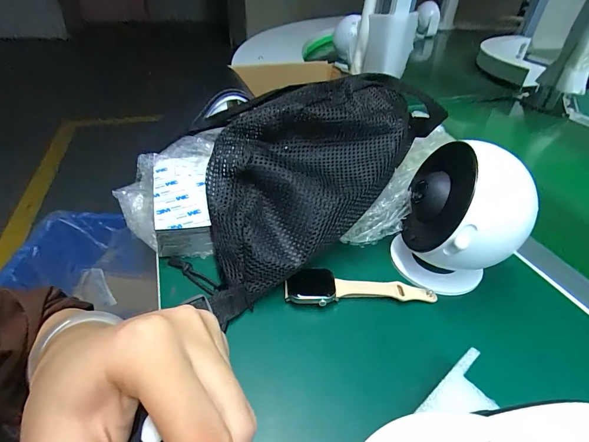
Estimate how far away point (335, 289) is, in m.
0.285
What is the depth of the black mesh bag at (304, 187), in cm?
30.9
